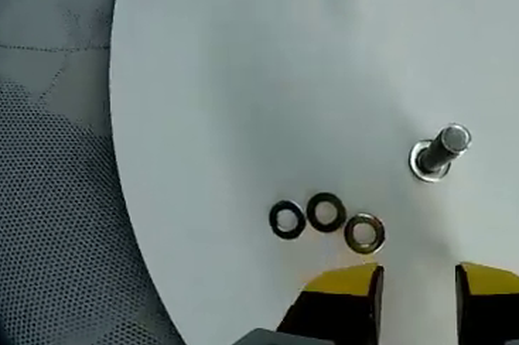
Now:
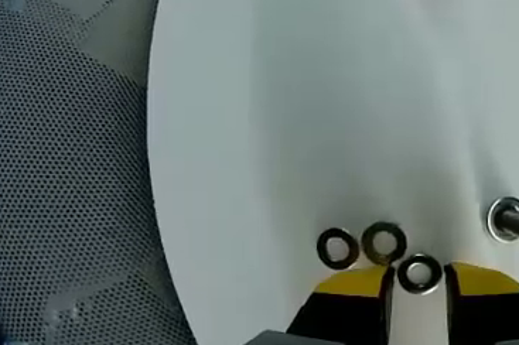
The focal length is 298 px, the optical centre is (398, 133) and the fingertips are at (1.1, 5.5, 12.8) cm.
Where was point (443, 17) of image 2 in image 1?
[350, 6]
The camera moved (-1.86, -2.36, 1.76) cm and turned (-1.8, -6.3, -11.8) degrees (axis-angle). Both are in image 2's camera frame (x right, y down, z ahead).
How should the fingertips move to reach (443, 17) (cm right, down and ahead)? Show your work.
In image 1: (350, 6)
Lens distortion: too large to triangulate
Estimated depth ≈ 14.5 cm
Right of the camera ≈ 2.3 cm
Down from the camera ≈ -6.0 cm
From the fingertips = (right, down, depth) - fingertips = (2.3, -6.0, 14.5) - (1.1, 5.5, 12.8) = (1.2, -11.5, 1.7) cm
Would the fingertips close on that exact spot? no
